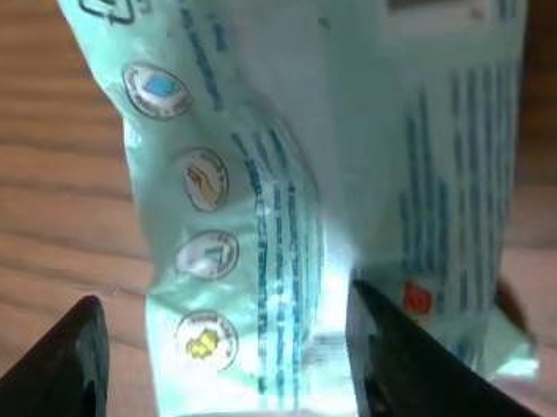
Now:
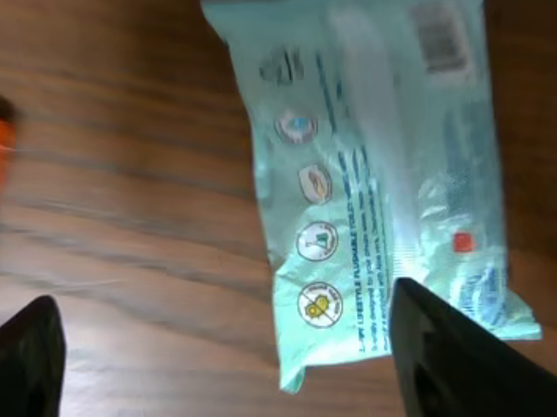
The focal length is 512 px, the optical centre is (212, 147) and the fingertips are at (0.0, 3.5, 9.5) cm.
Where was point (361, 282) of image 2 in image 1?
[267, 315]
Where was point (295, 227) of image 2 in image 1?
[173, 237]
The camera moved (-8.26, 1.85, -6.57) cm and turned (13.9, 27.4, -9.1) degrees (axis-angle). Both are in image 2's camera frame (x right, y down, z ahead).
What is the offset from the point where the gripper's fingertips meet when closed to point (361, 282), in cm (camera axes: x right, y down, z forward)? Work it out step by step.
Match in image 1: (267, 315)
Lens distortion: small
Corrected for the turn = (267, 315) rotated by (-13.9, -27.4, 9.1) degrees = (-44, 478)
Parallax in x = -44 - 361 = -405 px
Pixels from centre = -44 - 212 = -256 px
Depth = (focal length * move right - pixels from centre * move ahead) / parallax = (512 * (-8.26) - (-256) * (-6.57)) / (-405) = (-4229.12 - 1681.92) / (-405) = -5911.04 / (-405) = 14.6 cm
Right of the camera = (x - centre x) * depth / focal length = (361 - 212) * 14.6 / 512 = 4.2 cm
Down from the camera = (y - centre y) * depth / focal length = (282 - 147) * 14.6 / 512 = 3.8 cm
From the fingertips = (right, down, depth) - fingertips = (4.2, 3.8, 14.6) - (0.0, 3.5, 9.5) = (4.2, 0.3, 5.1) cm
Between the fingers? no
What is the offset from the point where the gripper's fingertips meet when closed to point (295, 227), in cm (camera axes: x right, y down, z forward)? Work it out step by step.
Match in image 1: (173, 237)
Lens distortion: small
Corrected for the turn = (173, 237) rotated by (-13.9, -27.4, 9.1) degrees = (-153, 374)
Parallax in x = -153 - 295 = -448 px
Pixels from centre = -153 - 212 = -365 px
Depth = (focal length * move right - pixels from centre * move ahead) / parallax = (512 * (-8.26) - (-365) * (-6.57)) / (-448) = (-4229.12 - 2398.05) / (-448) = -6627.17 / (-448) = 14.8 cm
Right of the camera = (x - centre x) * depth / focal length = (295 - 212) * 14.8 / 512 = 2.4 cm
Down from the camera = (y - centre y) * depth / focal length = (227 - 147) * 14.8 / 512 = 2.3 cm
From the fingertips = (right, down, depth) - fingertips = (2.4, 2.3, 14.8) - (0.0, 3.5, 9.5) = (2.4, -1.2, 5.3) cm
Between the fingers? no
